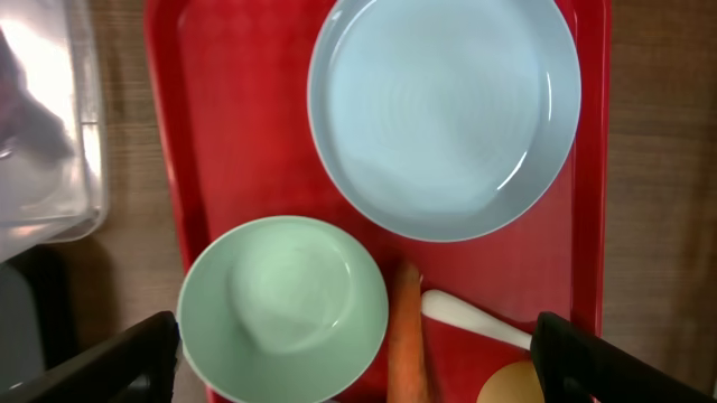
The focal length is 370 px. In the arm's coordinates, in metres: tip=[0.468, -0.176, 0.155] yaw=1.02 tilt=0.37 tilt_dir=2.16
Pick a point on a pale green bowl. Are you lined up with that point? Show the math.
Pale green bowl: at (282, 311)
Going straight down, the gripper lands at: (322, 227)
Error right in the picture ≈ -0.027 m
Error up in the picture ≈ -0.063 m
Picture right, in the arm's axes = (cos(yaw), sin(yaw)) = (cos(1.02), sin(1.02)) = (0.523, 0.852)
Picture up, in the arm's axes = (-sin(yaw), cos(yaw)) = (-0.852, 0.523)
Move = error right × picture right + error up × picture up = -0.027 × (0.523, 0.852) + (-0.063) × (-0.852, 0.523) = (0.040, -0.056) m
New position = tip + move = (0.468, -0.176) + (0.040, -0.056) = (0.508, -0.232) m
Distance to move = √(0.040² + (-0.056)²) = 0.069 m
Lined up (within 0.02 m)? 0.069 ≥ 0.02, so no
